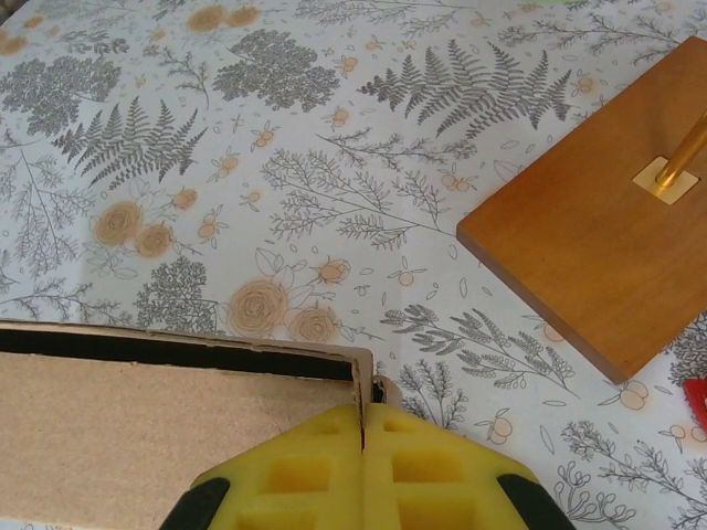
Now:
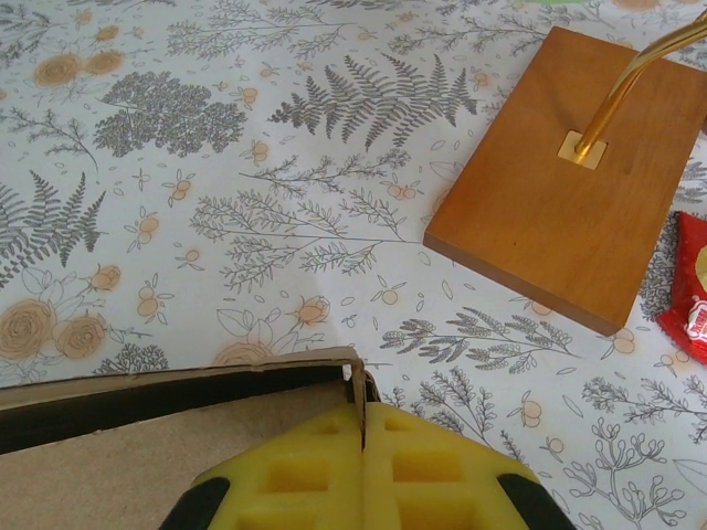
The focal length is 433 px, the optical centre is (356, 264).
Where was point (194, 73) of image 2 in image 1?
[310, 36]
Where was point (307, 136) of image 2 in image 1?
[386, 111]
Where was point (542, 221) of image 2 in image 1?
[584, 245]
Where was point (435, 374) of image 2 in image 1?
[421, 362]
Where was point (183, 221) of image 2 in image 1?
[257, 166]
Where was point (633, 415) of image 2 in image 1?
[611, 473]
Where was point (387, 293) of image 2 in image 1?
[405, 274]
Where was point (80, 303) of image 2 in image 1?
[160, 213]
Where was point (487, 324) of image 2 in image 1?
[490, 331]
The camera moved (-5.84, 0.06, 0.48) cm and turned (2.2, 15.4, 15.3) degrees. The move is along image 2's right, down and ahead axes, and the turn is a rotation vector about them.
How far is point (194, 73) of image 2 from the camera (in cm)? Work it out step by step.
Match in image 1: (310, 36)
Lens distortion: small
Corrected for the turn = (310, 36) rotated by (-2.2, -15.4, -15.3) degrees = (127, 76)
Shift in x = 127 - 194 = -67 px
Pixels from centre = 127 - 356 = -229 px
Depth = (focal length * move right - pixels from centre * move ahead) / shift = (433 * (-5.84) - (-229) * 0.48) / (-67) = (-2528.72 - (-109.92)) / (-67) = -2418.8 / (-67) = 36.1 cm
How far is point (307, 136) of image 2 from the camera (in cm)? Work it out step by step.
Match in image 1: (386, 111)
Lens distortion: small
Corrected for the turn = (386, 111) rotated by (-2.2, -15.4, -15.3) degrees = (230, 138)
Shift in x = 230 - 307 = -77 px
Pixels from centre = 230 - 356 = -126 px
Depth = (focal length * move right - pixels from centre * move ahead) / shift = (433 * (-5.84) - (-126) * 0.48) / (-77) = (-2528.72 - (-60.48)) / (-77) = -2468.24 / (-77) = 32.1 cm
